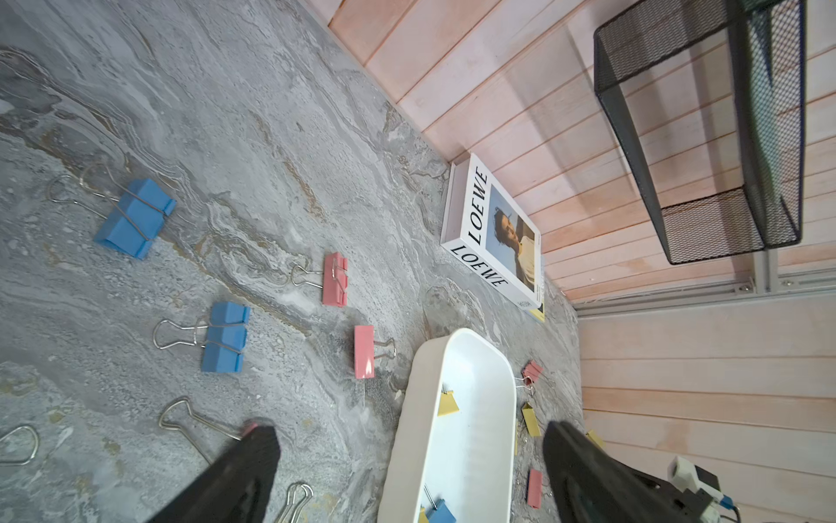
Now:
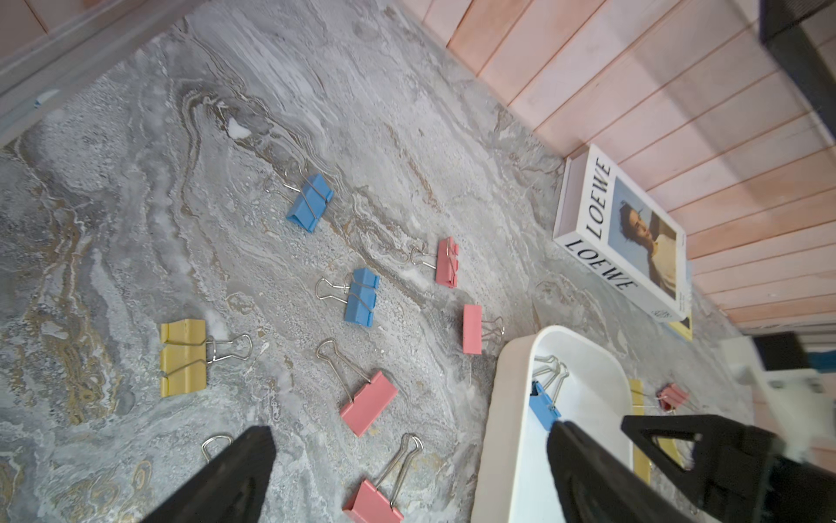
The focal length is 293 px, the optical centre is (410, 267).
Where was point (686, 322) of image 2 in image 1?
[541, 308]
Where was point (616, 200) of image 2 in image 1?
[492, 207]
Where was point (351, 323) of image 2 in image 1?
[212, 372]
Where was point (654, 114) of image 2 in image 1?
[520, 132]
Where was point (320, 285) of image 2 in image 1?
[161, 330]
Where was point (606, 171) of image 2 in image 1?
[484, 180]
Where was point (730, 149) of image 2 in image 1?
[571, 168]
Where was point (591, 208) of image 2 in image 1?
[472, 215]
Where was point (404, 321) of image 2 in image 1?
[285, 355]
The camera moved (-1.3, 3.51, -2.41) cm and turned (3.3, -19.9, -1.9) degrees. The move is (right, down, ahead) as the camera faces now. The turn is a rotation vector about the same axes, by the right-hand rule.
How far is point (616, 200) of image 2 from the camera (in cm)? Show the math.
Match in image 1: (492, 207)
Lens distortion: small
Without the rotation = (492, 207) rotated by (-3.3, 19.9, 1.9) degrees = (620, 220)
Disparity in y = 220 − 200 = 20 px
Pixels from centre = 220 − 267 = -47 px
Depth = (focal length × move down − pixels from centre × move ahead) ÷ disparity = (293 × 3.51 − (-47) × (-2.41)) ÷ 20 = (1028.43 − 113.27) ÷ 20 = 915.16 ÷ 20 = 45.8 cm
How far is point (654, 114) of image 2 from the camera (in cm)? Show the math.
Match in image 1: (520, 132)
Lens distortion: small, but non-square pixels can throw off triangulation
Depth ≈ 43.1 cm
